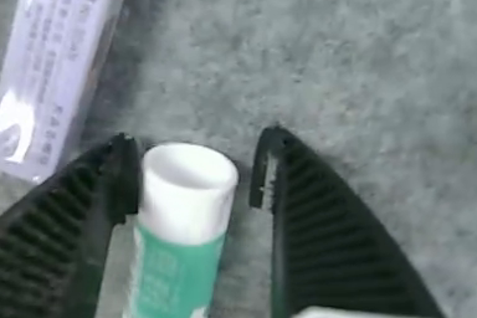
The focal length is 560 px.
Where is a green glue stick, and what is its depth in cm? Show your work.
Location: (165, 286)
Endpoints: (133, 260), (217, 272)
Size in the image = √((217 − 133)² + (272 − 260)²) = 85 px
Real size ≈ 1.7 cm
Depth = focal length × real size ÷ size in the image = 560 × 1.7 ÷ 85 = 11.2 cm
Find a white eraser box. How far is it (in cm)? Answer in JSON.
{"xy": [66, 16], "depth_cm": 9.4}
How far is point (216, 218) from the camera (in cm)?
10.9
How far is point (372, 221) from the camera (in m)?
0.10
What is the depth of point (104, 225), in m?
0.11
